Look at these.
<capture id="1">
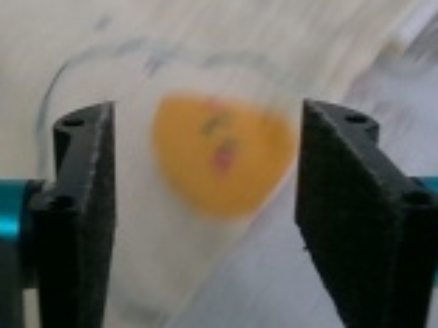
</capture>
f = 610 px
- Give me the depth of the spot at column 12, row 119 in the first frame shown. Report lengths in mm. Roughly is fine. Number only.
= 150
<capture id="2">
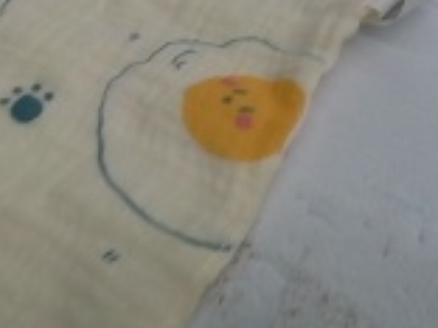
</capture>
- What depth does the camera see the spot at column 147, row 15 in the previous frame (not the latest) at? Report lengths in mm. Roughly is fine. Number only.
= 168
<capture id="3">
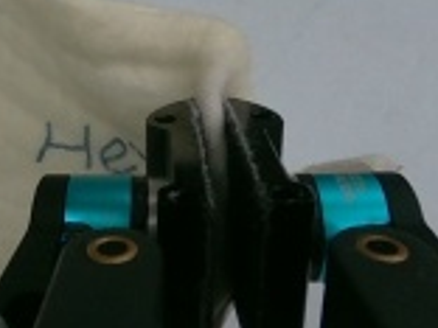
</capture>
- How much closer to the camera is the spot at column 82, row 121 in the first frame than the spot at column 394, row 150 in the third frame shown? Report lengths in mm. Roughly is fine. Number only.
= 87
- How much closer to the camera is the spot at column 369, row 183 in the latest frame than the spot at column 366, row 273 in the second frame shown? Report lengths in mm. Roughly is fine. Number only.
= 70
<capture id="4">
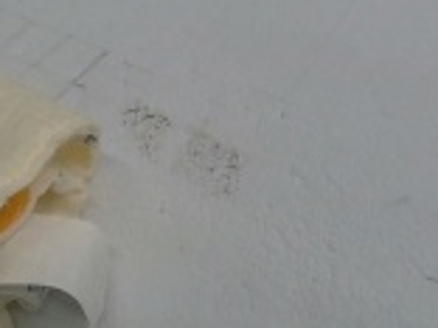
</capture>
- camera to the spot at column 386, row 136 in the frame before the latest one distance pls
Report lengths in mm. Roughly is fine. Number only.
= 183
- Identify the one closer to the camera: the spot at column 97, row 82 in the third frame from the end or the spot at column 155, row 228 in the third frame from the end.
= spot at column 155, row 228 in the third frame from the end
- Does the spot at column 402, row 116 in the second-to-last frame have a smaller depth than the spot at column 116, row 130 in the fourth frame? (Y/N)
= Y.
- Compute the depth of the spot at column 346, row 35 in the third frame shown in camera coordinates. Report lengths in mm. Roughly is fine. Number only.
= 200
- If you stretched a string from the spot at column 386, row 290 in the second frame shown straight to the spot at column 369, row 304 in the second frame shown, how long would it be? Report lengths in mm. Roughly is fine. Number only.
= 6
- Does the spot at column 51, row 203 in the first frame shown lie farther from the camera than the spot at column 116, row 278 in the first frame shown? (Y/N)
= N.
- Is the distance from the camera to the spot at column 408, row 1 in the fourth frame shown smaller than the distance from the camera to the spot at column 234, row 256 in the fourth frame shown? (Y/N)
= N.
